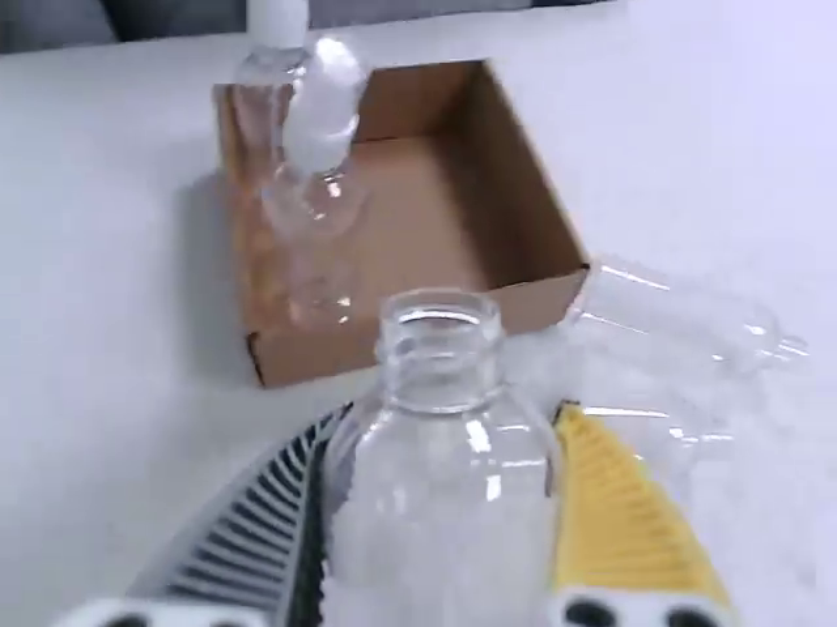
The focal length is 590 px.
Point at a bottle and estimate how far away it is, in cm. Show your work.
Position in the image: (440, 464)
Endpoints: (325, 457), (559, 459)
Apparent span = sqrt((559 - 325)**2 + (459 - 457)**2) = 234 px
True span ~ 5.3 cm
Distance from the camera = focal length * true span / apparent span = 590 * 5.3 / 234 = 13.4 cm
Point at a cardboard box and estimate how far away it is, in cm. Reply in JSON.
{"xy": [466, 214], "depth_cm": 36.8}
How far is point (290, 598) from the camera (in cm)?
10.0
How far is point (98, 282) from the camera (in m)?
0.311
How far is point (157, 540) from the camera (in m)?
0.246
